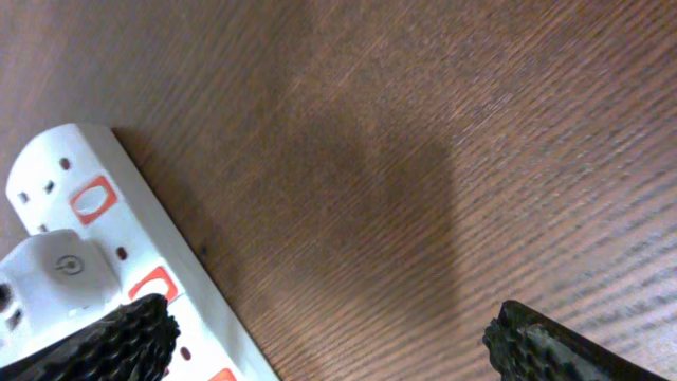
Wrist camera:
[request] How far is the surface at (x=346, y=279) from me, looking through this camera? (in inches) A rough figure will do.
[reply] 6 inches
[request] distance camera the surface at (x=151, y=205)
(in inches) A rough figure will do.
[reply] 7 inches
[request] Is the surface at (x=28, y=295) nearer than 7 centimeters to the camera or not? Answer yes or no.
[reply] No
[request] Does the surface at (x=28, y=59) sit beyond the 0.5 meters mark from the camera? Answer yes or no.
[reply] No
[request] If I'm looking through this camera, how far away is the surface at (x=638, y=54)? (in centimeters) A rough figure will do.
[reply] 10 centimeters
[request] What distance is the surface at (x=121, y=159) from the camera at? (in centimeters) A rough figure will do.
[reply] 18 centimeters
